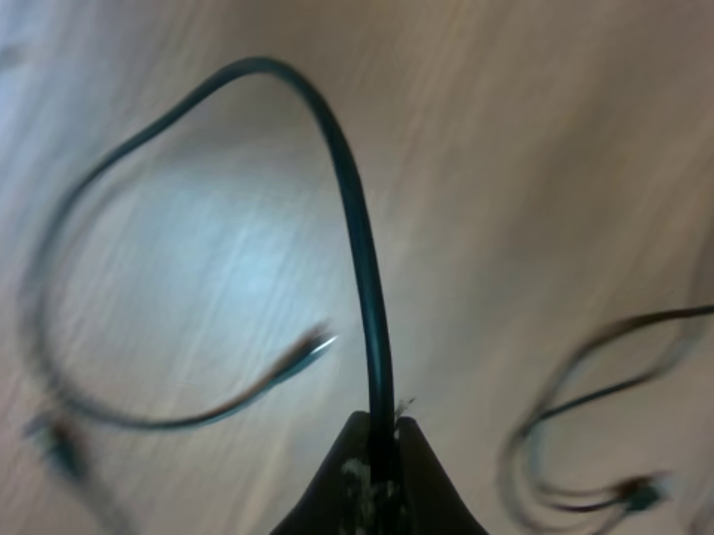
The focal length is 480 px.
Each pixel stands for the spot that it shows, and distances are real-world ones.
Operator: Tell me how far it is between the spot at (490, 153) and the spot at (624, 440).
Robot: 25.2 centimetres
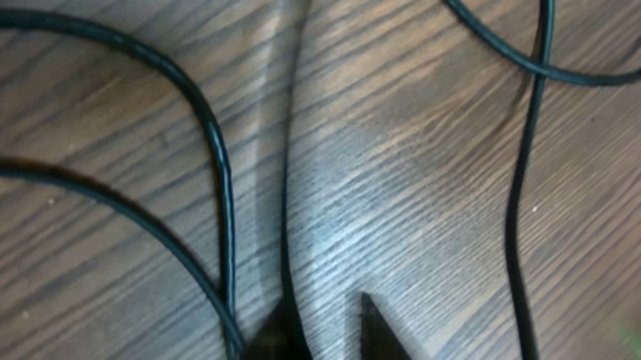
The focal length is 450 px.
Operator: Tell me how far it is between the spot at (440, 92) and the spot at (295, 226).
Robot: 7.5 centimetres
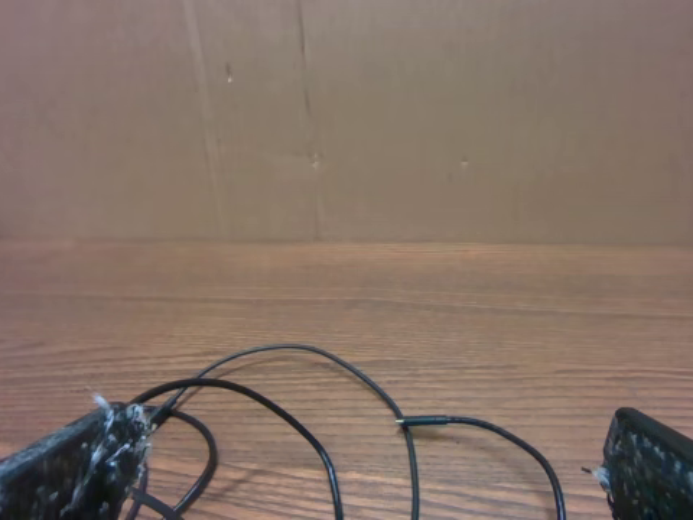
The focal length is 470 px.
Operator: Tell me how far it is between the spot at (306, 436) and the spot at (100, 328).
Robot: 28.1 centimetres
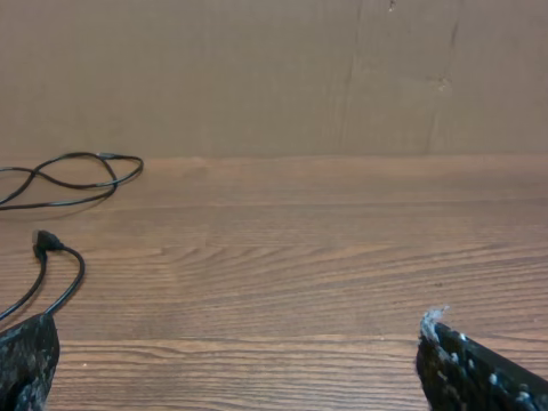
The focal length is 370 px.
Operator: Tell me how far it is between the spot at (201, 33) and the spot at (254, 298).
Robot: 39.3 centimetres
